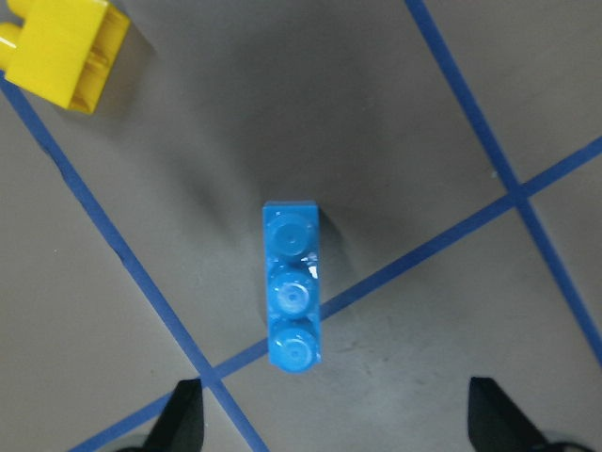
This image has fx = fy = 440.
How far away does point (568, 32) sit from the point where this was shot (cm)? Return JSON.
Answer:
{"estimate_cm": 26.4}
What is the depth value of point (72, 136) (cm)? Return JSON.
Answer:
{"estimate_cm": 26.1}
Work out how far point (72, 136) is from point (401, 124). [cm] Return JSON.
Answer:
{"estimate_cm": 19.8}
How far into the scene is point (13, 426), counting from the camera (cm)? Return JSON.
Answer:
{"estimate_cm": 29.0}
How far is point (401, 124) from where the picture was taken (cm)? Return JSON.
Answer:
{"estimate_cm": 26.8}
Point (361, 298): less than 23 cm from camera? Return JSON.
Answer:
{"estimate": false}
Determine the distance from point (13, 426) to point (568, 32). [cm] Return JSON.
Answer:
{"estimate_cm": 43.6}
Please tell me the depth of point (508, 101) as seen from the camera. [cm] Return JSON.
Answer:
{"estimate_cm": 26.9}
